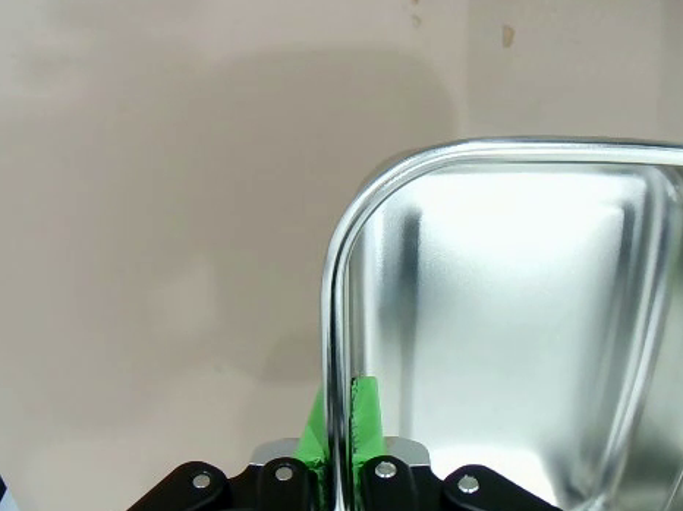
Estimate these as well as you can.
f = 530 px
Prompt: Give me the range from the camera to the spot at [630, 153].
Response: 124mm

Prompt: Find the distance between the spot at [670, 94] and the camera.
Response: 301mm

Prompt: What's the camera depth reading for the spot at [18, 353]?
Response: 305mm

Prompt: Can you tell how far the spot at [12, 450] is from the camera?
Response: 331mm

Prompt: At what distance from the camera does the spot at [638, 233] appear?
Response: 205mm

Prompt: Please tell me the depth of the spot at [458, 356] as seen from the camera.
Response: 214mm

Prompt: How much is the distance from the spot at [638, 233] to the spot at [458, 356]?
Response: 95mm

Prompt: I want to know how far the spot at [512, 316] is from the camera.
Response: 211mm

